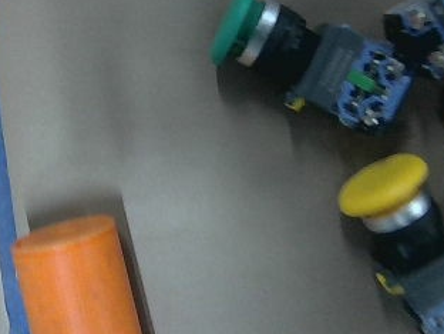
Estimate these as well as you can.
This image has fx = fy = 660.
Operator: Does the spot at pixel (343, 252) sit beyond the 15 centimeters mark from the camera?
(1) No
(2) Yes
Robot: 2
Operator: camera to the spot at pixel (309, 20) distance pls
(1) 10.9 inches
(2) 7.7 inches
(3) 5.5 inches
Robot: 1
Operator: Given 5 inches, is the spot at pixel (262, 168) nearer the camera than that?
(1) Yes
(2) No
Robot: 2
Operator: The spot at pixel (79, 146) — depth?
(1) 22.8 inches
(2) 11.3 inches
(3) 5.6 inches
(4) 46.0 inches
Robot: 2
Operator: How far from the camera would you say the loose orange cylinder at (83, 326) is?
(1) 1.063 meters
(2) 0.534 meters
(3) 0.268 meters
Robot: 3
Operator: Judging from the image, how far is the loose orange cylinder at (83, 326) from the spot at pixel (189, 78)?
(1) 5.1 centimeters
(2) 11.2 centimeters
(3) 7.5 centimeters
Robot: 2
